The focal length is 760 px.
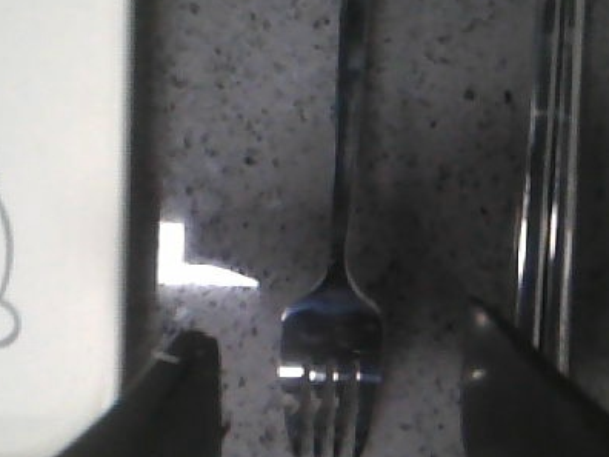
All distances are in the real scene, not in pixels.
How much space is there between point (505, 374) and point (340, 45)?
10.3 centimetres

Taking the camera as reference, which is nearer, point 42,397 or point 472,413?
point 472,413

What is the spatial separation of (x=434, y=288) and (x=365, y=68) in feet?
0.183

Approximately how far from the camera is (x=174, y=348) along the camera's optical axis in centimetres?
10.7

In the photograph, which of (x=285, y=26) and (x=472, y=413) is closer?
(x=472, y=413)

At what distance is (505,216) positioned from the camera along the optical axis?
18.1 cm

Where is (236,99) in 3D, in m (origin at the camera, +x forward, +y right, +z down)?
(0.181, -0.017, -0.031)

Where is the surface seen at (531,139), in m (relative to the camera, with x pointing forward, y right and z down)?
(0.176, 0.053, -0.021)

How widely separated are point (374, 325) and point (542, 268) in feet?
0.139

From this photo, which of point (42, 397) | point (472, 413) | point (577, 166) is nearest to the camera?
point (472, 413)

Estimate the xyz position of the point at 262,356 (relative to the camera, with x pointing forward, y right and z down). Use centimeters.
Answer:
(19.2, -1.0, 3.2)

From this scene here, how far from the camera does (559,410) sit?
0.282ft

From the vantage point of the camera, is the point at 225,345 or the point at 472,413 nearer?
the point at 472,413

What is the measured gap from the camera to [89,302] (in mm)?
192

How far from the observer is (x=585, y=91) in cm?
17.4

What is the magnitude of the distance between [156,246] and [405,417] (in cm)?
7.5

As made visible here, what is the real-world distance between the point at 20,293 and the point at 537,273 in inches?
4.99

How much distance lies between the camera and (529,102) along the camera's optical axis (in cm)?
17.6

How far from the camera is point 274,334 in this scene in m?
0.191

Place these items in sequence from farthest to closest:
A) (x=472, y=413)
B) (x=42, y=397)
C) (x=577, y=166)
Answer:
1. (x=42, y=397)
2. (x=577, y=166)
3. (x=472, y=413)

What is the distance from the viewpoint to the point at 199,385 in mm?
101

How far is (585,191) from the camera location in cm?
17.8

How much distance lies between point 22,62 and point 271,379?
98mm
